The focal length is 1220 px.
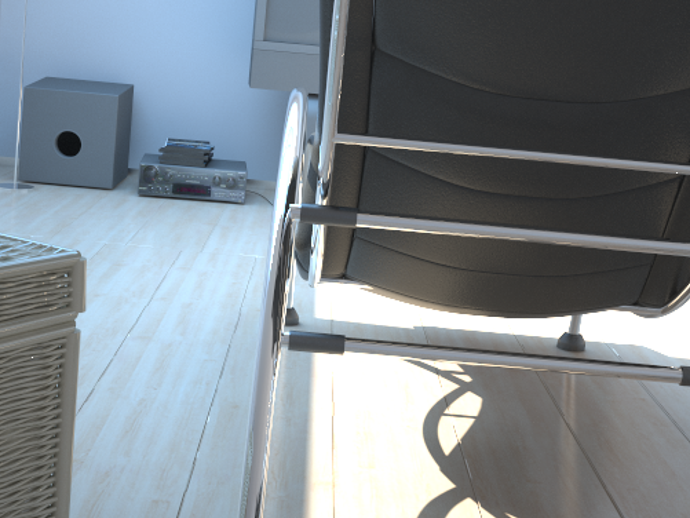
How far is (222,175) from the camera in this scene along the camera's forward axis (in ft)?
16.7

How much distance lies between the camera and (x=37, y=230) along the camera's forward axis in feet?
13.6

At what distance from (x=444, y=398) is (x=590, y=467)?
0.43 m

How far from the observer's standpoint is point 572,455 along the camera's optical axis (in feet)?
8.03

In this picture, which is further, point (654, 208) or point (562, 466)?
point (562, 466)

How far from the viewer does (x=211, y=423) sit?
7.94 ft

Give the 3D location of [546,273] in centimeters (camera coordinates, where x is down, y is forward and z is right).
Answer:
(2, 209, 34)

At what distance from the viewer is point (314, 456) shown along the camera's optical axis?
2.30 metres

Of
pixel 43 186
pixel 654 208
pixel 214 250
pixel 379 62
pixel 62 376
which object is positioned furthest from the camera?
pixel 43 186

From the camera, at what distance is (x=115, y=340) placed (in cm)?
292

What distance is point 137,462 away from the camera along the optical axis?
2.18m

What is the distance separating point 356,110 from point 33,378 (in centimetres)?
72

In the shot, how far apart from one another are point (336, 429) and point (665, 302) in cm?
70

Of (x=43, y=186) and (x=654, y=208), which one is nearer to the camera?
(x=654, y=208)

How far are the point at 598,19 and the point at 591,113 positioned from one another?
7.4 inches

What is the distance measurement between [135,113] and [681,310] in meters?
2.75

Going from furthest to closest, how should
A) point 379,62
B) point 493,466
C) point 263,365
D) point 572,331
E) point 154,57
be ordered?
point 154,57
point 572,331
point 493,466
point 379,62
point 263,365

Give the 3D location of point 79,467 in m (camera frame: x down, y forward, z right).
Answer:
(0.36, 2.13, -0.46)

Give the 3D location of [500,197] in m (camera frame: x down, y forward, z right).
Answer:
(-0.10, 1.95, 0.25)

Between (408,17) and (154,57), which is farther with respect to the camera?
(154,57)

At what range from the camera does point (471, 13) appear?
1.69m

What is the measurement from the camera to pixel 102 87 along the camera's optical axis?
5.27 metres

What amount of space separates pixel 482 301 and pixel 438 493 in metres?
0.35
